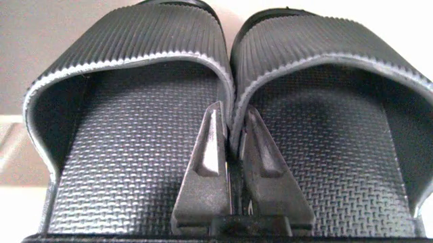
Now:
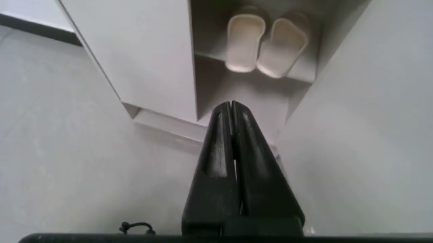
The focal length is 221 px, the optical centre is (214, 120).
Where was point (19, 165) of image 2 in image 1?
out of view
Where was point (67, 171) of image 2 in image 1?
out of view
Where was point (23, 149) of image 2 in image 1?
out of view
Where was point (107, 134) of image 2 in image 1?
out of view
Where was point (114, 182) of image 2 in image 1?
out of view
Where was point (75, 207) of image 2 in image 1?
out of view
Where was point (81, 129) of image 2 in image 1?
out of view
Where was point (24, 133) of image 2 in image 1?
out of view
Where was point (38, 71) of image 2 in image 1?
out of view
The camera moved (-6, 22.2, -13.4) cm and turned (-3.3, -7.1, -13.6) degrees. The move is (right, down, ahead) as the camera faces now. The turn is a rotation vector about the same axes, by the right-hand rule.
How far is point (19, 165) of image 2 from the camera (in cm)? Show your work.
In image 1: out of view, so can't triangulate
Depth by eye ~ 79.0 cm
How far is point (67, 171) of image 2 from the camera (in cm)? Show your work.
In image 1: out of view, so can't triangulate
Depth by eye ~ 77.2 cm
